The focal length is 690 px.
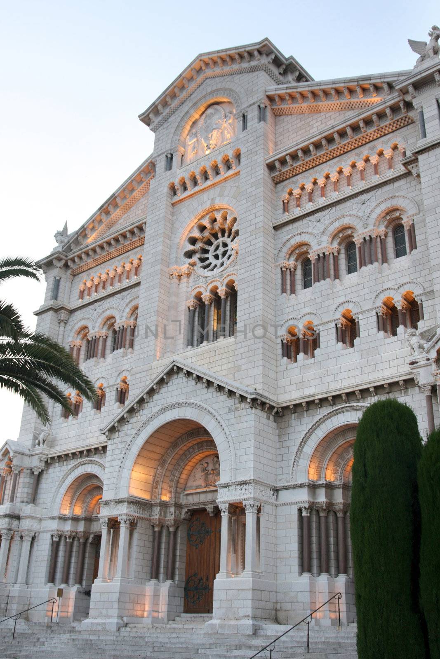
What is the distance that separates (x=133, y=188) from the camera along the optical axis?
35094 millimetres

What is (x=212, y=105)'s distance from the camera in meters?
32.7

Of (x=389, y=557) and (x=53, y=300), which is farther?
(x=53, y=300)

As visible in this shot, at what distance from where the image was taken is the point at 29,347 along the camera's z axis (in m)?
20.5

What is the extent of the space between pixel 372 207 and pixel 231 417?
9.01 metres

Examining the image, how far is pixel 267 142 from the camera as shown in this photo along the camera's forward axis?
28922 mm

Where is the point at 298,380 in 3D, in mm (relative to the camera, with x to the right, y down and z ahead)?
(2720, 1782, 24000)

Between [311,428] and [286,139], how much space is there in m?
12.9

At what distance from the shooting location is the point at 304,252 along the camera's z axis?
26.5 metres

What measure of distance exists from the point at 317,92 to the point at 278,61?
12.9 feet

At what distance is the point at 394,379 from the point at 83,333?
58.8 ft

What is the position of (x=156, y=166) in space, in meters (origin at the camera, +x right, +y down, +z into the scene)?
(-3.07, -7.89, 33.38)

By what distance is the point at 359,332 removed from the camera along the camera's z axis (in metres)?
23.2

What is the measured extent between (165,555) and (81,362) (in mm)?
11536

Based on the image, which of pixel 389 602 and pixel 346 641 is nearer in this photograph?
pixel 389 602

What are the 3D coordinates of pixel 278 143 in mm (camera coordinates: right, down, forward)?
(2462, -7885, 29281)

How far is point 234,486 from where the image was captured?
2211cm

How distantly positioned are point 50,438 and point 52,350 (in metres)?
11.5

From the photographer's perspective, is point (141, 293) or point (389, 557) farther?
point (141, 293)

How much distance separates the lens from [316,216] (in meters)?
26.4

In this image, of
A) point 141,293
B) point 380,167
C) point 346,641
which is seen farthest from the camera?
point 141,293

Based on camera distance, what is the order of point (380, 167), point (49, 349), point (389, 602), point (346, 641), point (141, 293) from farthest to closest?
1. point (141, 293)
2. point (380, 167)
3. point (49, 349)
4. point (346, 641)
5. point (389, 602)

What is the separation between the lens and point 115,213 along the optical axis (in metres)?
35.6
